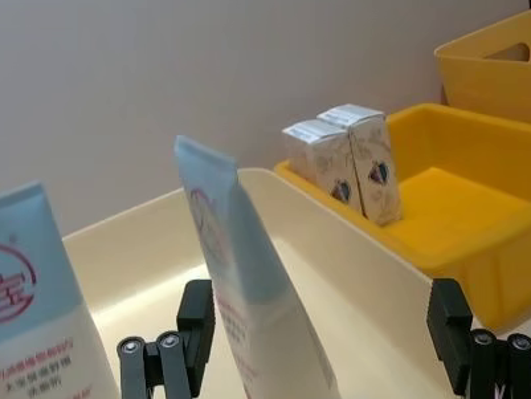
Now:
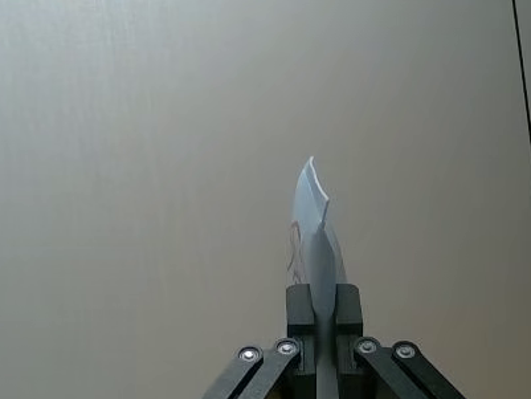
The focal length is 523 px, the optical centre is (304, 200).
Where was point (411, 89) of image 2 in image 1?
out of view
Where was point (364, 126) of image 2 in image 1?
out of view
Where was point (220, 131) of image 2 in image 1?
out of view
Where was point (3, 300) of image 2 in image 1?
out of view
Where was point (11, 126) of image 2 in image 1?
out of view
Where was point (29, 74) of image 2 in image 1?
out of view
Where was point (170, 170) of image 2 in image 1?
out of view
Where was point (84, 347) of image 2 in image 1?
out of view
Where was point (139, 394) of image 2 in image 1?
out of view
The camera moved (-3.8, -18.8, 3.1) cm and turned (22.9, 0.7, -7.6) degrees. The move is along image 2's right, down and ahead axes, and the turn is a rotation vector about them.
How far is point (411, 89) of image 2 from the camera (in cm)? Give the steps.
Match in image 1: out of view, so can't triangulate
Estimated depth: about 50.3 cm
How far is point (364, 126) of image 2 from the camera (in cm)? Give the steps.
Match in image 1: out of view, so can't triangulate
Estimated depth: about 48.3 cm
